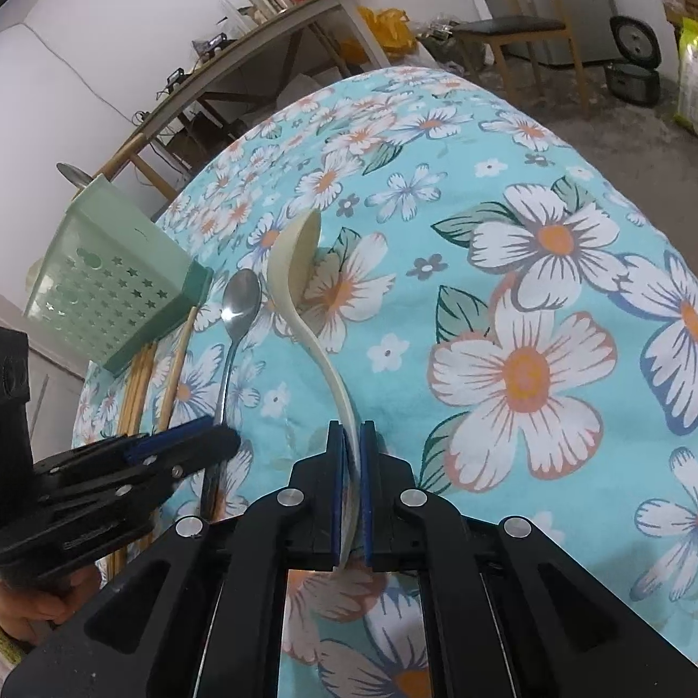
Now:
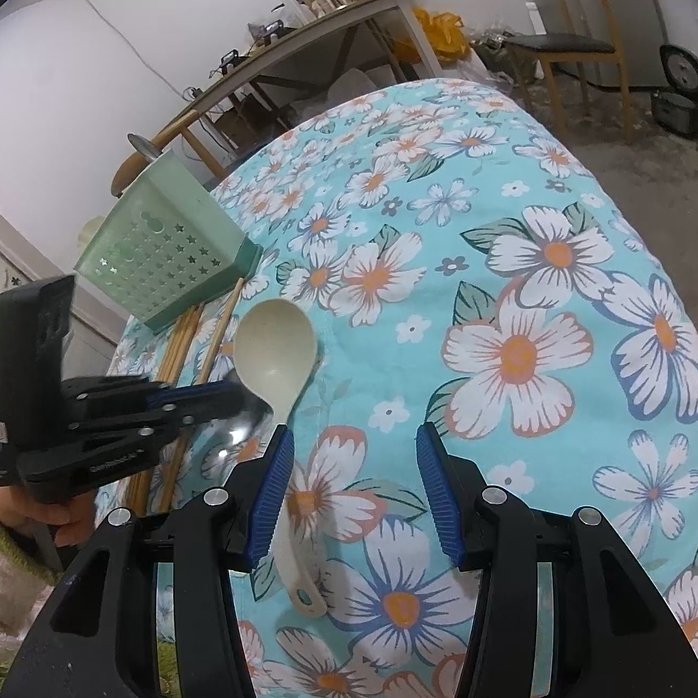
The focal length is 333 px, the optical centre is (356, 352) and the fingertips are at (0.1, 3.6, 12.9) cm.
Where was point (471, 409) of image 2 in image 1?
[476, 452]
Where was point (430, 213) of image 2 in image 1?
[393, 207]
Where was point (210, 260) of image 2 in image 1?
[156, 292]
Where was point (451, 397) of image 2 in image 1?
[450, 440]
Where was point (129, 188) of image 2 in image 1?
[61, 223]
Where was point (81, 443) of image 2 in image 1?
[48, 514]
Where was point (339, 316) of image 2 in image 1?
[299, 344]
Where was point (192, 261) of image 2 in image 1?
[138, 296]
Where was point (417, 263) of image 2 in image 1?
[385, 269]
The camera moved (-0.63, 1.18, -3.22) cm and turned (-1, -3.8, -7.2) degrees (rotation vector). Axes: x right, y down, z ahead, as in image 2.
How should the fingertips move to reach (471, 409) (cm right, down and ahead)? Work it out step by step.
Same point in image 1: (476, 452)
Lens distortion: small
Without the rotation = (476, 452) rotated by (1, 3.8, 7.2) degrees = (487, 464)
Shift in y = 464 − 409 = 55 px
Pixels from centre = 464 − 352 = 112 px
Depth = (focal length × move down − pixels from centre × move ahead) ÷ shift = (333 × 1.18 − 112 × (-3.22)) ÷ 55 = (392.94 − (-360.64)) ÷ 55 = 753.58 ÷ 55 = 13.7 cm
Right of the camera ≈ 5.0 cm
Down from the camera ≈ 2.5 cm
From the fingertips = (right, down, depth) − fingertips = (5.0, 2.5, 13.7) − (0.1, 3.6, 12.9) = (4.9, -1.1, 0.8) cm
Would closing now pinch that exact spot? maybe
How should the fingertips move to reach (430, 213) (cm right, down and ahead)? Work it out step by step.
Same point in image 1: (393, 207)
Lens distortion: small
Without the rotation = (393, 207) rotated by (1, 3.8, 7.2) degrees = (435, 206)
Shift in y = 206 − 213 = -7 px, too small to triangulate
Estimated depth ≈ 19.8 cm
Right of the camera ≈ 4.8 cm
Down from the camera ≈ -9.0 cm
From the fingertips = (right, down, depth) − fingertips = (4.8, -9.0, 19.8) − (0.1, 3.6, 12.9) = (4.7, -12.6, 6.9) cm
Would closing now pinch that exact spot? no
